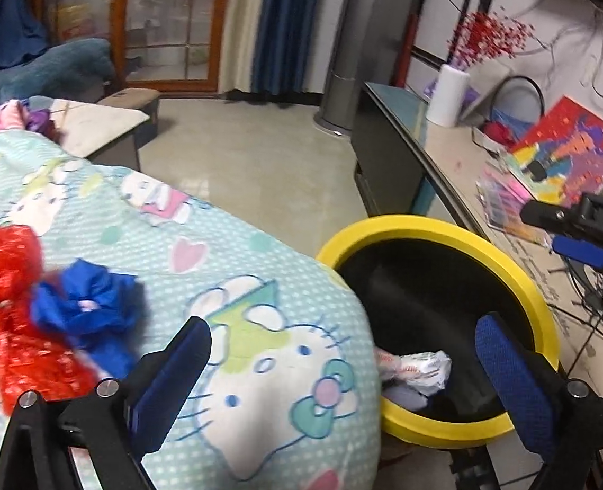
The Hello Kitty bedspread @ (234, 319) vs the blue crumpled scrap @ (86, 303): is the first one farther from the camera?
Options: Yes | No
Yes
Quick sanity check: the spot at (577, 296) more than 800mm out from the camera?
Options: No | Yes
No
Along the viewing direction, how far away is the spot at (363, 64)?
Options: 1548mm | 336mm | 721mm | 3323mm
1548mm
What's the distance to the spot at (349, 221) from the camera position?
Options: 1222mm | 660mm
1222mm
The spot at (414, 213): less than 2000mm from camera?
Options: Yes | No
Yes
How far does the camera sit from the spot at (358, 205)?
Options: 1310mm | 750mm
1310mm
